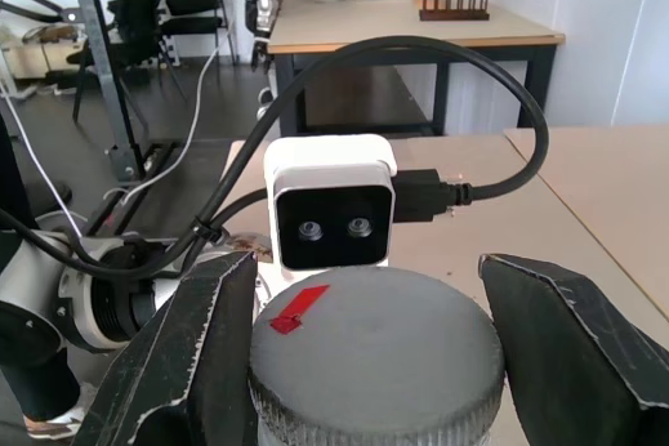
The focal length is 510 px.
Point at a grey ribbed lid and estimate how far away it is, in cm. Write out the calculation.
Pixel: (384, 383)
Edges: (253, 370), (503, 370)
Apparent size = 503 - 253 = 250 px
True size: about 4.2 cm
Distance = focal length * true size / apparent size = 510 * 4.2 / 250 = 8.6 cm
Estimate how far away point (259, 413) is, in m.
0.09
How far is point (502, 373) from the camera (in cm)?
8.6
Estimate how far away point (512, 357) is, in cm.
9.1
